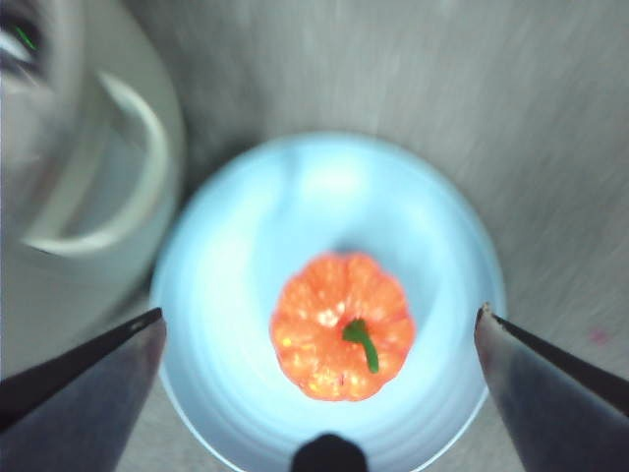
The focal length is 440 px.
<question>in my own camera frame should I move up or down so I'm pointing straight at the green stem at column 355, row 333</question>
<answer>down</answer>
<question>In which direction and by how much should the end effector translate sideways to align with the green stem at column 355, row 333?</question>
<answer>1.6cm right</answer>
<question>In the direction the gripper is pointing, how far off is the blue plate at column 300, row 197?</question>
<answer>16.3cm</answer>
<question>Could you tell me how far to the left or right the blue plate at column 300, row 197 is from the fingers?</question>
<answer>1.4cm left</answer>
<question>Would the green stem at column 355, row 333 remain out ahead of the end effector after it moves 11cm forward?</question>
<answer>nope</answer>
